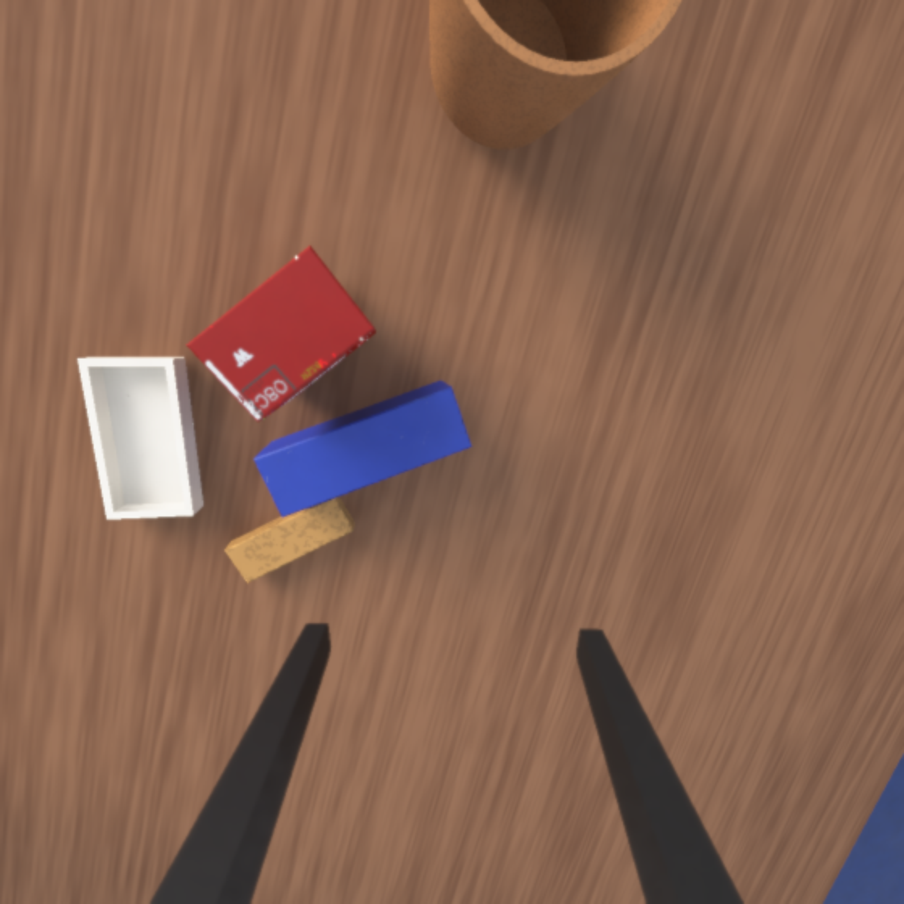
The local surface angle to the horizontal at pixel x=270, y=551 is 0 deg.
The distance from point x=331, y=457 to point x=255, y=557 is 7.6 cm.
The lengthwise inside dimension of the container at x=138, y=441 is 6.8 cm.
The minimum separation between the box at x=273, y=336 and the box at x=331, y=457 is 1.7 cm.
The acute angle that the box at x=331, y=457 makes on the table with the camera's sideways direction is 19 deg.
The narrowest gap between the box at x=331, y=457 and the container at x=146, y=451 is 3.6 cm.
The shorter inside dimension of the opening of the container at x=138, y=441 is 3.1 cm.
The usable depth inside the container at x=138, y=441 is 1.0 cm.
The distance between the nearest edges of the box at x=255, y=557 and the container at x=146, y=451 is 2.3 cm.
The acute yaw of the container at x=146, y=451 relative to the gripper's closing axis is 90 deg.
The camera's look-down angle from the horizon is 74 deg.
